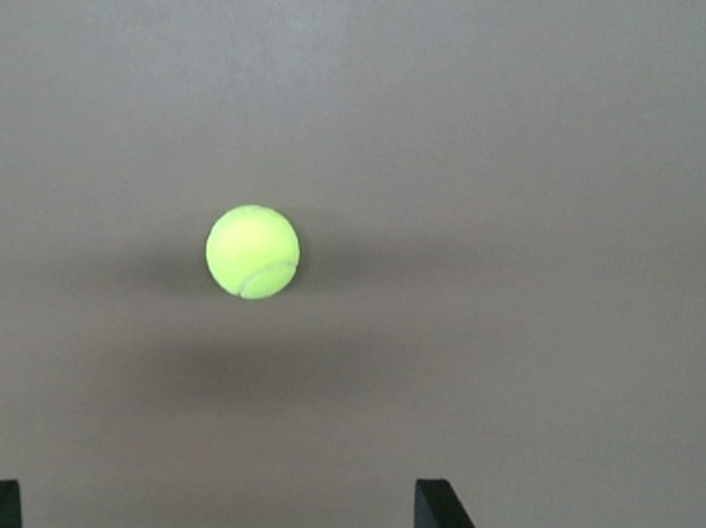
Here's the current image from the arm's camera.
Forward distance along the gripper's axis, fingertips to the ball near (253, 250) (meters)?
Around 0.297 m forward.
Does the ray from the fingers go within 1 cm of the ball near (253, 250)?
No
